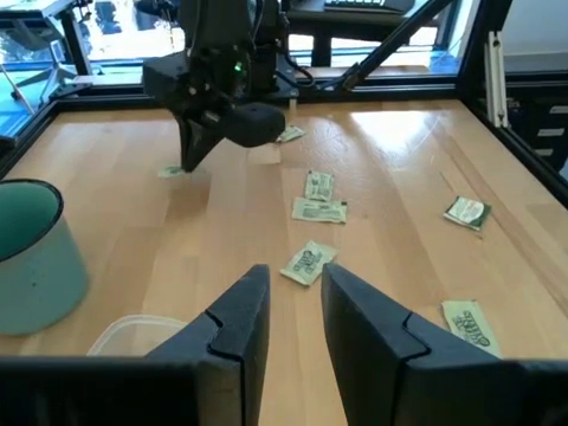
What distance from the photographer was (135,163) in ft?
1.738

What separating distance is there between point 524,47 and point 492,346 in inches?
118.68

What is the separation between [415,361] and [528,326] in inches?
13.29

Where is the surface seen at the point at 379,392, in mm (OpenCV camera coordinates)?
(19, 36, 77)

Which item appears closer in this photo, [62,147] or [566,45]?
[62,147]

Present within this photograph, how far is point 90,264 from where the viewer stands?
15.02 inches

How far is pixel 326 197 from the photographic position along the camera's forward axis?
472 millimetres

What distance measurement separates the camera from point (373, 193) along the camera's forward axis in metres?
0.480

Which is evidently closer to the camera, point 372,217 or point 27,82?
point 372,217

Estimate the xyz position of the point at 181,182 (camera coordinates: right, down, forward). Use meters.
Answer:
(-0.134, -0.039, 0.494)

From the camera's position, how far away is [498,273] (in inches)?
14.96

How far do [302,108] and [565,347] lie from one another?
1.630ft

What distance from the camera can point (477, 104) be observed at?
66.1 centimetres

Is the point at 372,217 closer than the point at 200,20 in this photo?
No

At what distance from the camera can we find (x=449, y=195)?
0.477 metres

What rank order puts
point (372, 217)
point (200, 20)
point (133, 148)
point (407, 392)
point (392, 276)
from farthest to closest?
point (133, 148), point (372, 217), point (392, 276), point (200, 20), point (407, 392)

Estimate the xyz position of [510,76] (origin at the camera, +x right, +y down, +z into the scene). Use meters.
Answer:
(0.394, -0.238, 0.691)

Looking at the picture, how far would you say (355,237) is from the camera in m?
0.418

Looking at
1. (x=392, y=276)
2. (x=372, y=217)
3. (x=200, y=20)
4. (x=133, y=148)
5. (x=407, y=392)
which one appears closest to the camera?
(x=407, y=392)

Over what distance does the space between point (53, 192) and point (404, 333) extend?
336 millimetres

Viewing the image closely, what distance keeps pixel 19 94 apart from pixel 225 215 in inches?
108.45

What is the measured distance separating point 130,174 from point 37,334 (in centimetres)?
24.8

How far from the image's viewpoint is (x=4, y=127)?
240.6 centimetres
